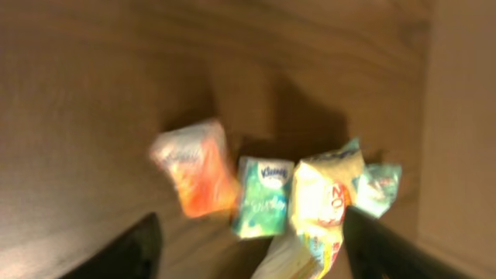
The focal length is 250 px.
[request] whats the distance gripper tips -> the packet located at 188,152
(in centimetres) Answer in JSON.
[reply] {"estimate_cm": 10.6}
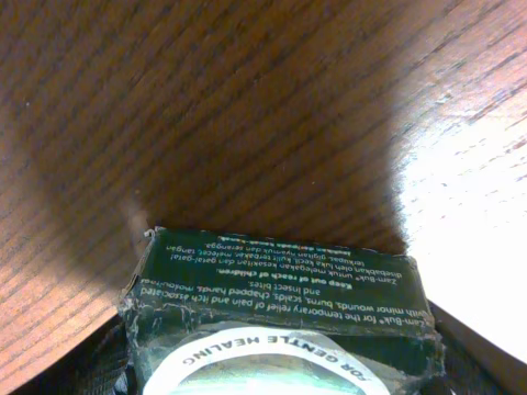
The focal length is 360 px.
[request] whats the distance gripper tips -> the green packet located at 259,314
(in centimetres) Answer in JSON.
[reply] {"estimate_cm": 3.4}
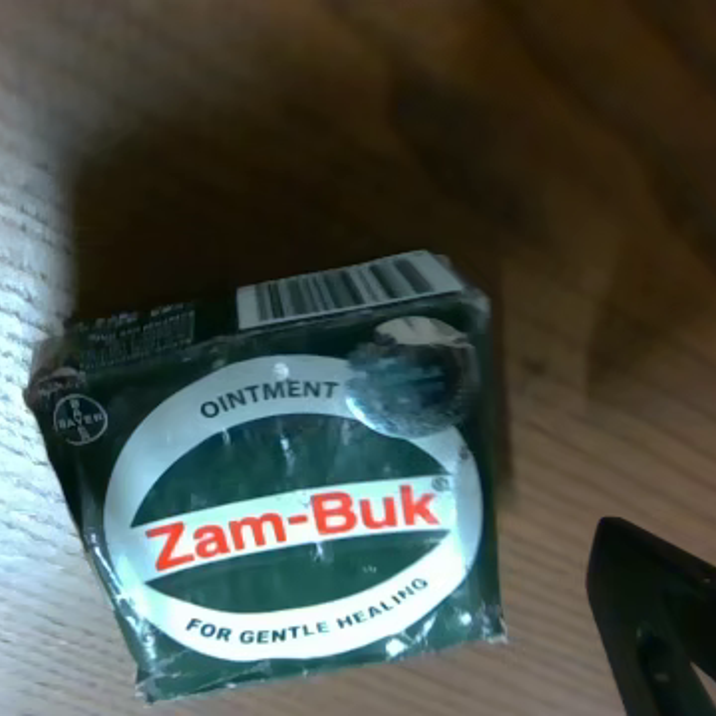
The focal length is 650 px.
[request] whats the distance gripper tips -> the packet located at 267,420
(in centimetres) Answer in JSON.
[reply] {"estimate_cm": 2.8}
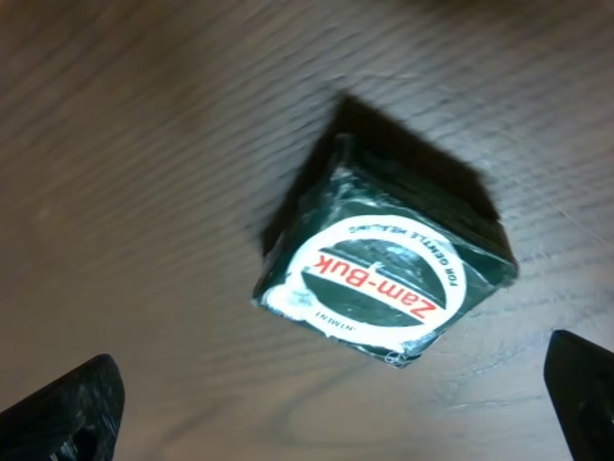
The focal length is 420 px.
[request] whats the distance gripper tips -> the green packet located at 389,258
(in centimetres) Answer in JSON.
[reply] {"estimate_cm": 4.3}
